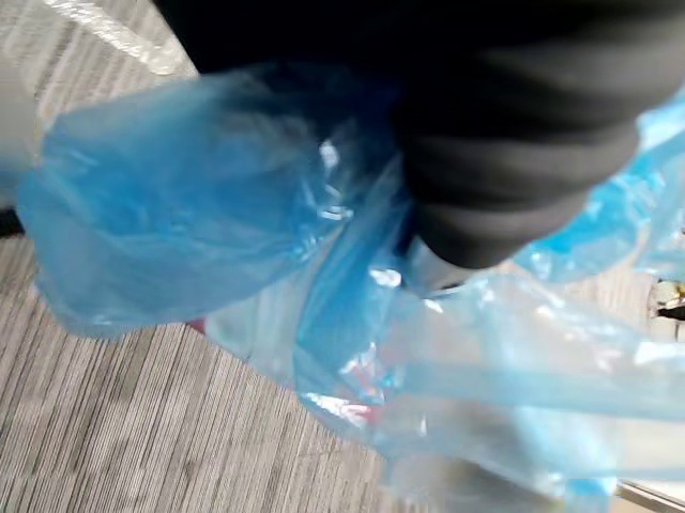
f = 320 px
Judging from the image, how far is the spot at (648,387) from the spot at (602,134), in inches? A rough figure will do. 7
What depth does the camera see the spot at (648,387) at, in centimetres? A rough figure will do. 17
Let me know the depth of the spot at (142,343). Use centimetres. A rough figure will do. 54
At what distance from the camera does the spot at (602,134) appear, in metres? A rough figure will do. 0.05
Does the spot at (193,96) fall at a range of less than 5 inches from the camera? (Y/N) Y
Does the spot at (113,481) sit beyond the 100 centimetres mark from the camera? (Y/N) N
